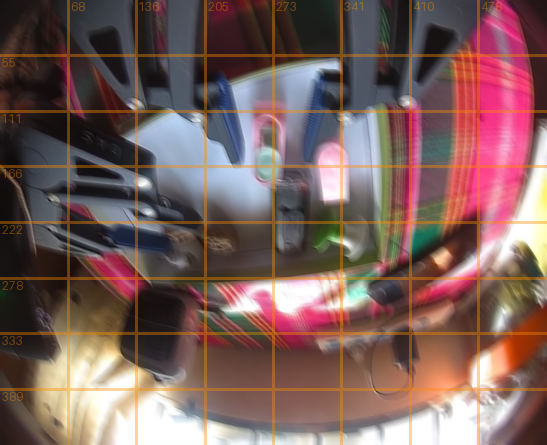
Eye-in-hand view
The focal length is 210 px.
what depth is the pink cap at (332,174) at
4.7 inches
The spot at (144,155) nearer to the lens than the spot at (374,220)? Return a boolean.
True
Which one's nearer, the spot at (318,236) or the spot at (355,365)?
The spot at (318,236)
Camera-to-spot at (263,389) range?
14.0 inches
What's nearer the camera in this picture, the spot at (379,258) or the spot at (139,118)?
The spot at (139,118)
